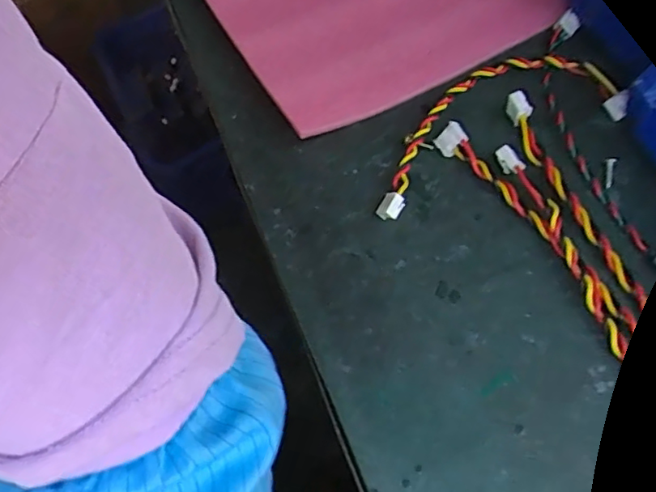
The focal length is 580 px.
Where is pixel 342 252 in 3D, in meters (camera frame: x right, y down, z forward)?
(0.008, 0.004, 0.345)

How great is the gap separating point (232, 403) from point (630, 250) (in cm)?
24.6

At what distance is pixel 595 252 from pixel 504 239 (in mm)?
49

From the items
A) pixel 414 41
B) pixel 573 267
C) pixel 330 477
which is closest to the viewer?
pixel 573 267

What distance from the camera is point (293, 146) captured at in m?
0.38

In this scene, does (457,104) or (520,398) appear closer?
(520,398)

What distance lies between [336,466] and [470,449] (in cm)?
68.7

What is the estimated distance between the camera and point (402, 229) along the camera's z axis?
0.35m

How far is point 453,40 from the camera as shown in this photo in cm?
40.2

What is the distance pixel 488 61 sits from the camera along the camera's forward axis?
39.0 cm

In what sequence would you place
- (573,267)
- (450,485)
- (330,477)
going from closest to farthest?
(450,485) → (573,267) → (330,477)

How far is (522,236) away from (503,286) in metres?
0.03

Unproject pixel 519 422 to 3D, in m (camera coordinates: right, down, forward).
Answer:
(0.097, 0.089, 0.293)

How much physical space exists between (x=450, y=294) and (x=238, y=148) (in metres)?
0.17

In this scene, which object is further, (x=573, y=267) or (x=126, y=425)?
(x=573, y=267)

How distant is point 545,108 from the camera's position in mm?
365

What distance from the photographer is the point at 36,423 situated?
153 mm

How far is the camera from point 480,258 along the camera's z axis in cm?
33.5

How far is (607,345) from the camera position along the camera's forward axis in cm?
30.2

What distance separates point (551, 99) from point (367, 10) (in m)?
0.15

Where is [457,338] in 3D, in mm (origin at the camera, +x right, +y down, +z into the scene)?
(71, 51, 317)

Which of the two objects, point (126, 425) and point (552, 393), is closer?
point (126, 425)

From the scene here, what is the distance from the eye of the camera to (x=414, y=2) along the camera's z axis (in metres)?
0.42
